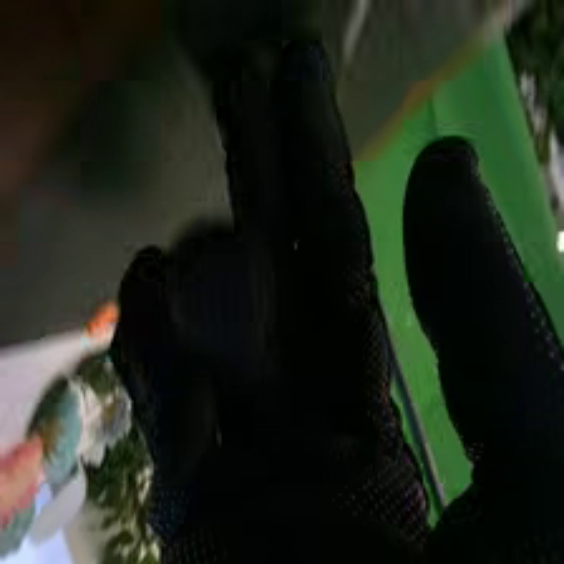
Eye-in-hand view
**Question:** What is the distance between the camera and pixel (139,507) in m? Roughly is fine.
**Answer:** 2.7 m

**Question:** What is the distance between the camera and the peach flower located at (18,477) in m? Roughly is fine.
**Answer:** 0.2 m

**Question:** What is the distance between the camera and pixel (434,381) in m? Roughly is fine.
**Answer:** 1.3 m

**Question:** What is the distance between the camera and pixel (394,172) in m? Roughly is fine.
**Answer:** 1.3 m

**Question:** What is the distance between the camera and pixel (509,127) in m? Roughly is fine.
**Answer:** 1.2 m

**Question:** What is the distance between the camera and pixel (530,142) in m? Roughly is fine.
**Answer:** 1.2 m

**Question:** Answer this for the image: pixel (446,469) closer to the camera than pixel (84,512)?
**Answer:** yep

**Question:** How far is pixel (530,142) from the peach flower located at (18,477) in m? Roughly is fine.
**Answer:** 1.6 m

